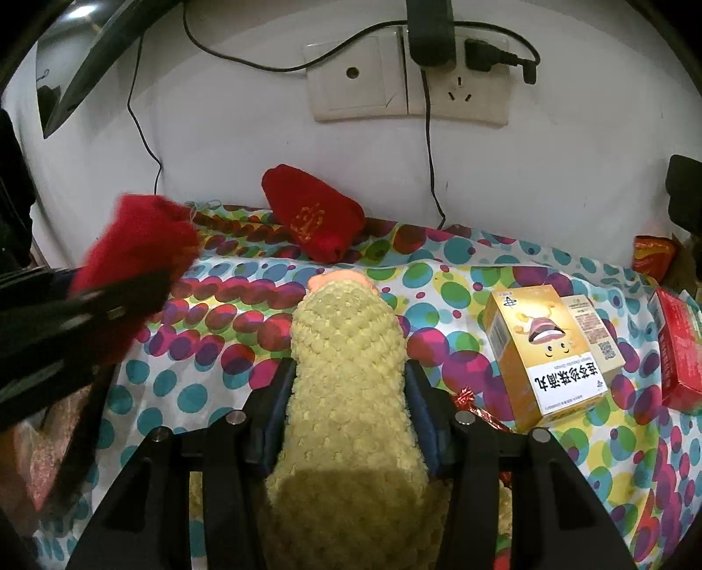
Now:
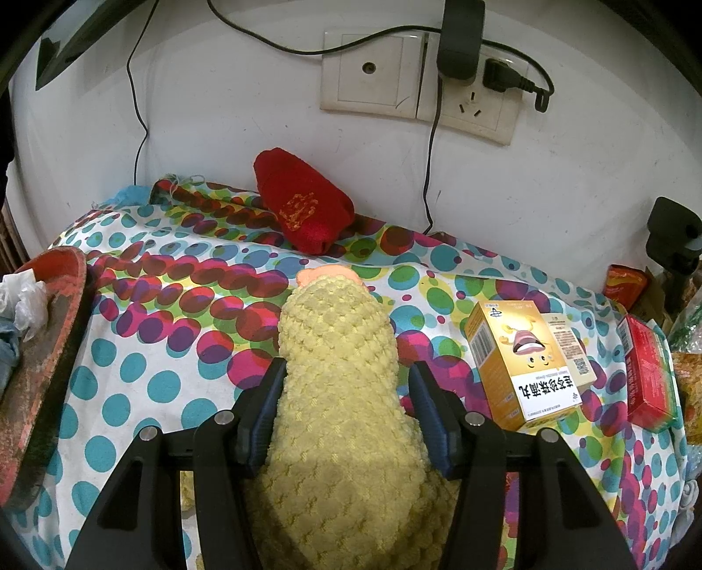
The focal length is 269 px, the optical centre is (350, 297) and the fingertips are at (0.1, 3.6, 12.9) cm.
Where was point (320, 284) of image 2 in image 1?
[327, 290]
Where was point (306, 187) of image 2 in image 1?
[312, 198]
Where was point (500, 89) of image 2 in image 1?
[485, 68]
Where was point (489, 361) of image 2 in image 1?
[506, 353]
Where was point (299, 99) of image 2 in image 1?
[293, 114]
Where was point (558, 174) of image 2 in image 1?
[564, 146]
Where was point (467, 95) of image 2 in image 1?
[453, 81]
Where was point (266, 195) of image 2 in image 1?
[277, 211]
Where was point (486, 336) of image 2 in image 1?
[501, 327]
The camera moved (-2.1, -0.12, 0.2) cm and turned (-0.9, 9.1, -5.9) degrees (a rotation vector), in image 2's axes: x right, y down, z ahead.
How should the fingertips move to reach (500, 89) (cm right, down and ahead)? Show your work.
Match in image 1: (485, 68)
Lens distortion: large, but it mostly cancels out here
Without the rotation = (485, 68) rotated by (0.9, -9.1, 5.9) degrees = (458, 89)
Shift in x = 458 - 500 = -42 px
Pixels from centre = 458 - 350 = 108 px
Depth = (focal length · move right - pixels from centre · move ahead) / shift = (269 · (-2.1) - 108 · 0.2) / (-42) = (-564.9 - 21.6) / (-42) = -586.5 / (-42) = 14.0 cm
Right of the camera ≈ 12.0 cm
Down from the camera ≈ -16.7 cm
Offset = (right, down, depth) - fingertips = (12.0, -16.7, 14.0) - (0.1, 3.6, 12.9) = (11.9, -20.3, 1.1) cm
Between the fingers? no
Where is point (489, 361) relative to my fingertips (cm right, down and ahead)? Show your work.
Match in image 1: (506, 353)
Lens distortion: large, but it mostly cancels out here
Without the rotation = (506, 353) rotated by (0.9, -9.1, 5.9) degrees = (447, 357)
Shift in x = 447 - 489 = -42 px
Pixels from centre = 447 - 350 = 97 px
Depth = (focal length · move right - pixels from centre · move ahead) / shift = (269 · (-2.1) - 97 · 0.2) / (-42) = (-564.9 - 19.4) / (-42) = -584.3 / (-42) = 13.9 cm
Right of the camera ≈ 8.1 cm
Down from the camera ≈ 3.7 cm
Offset = (right, down, depth) - fingertips = (8.1, 3.7, 13.9) - (0.1, 3.6, 12.9) = (8.0, 0.1, 1.0) cm
Between the fingers? no
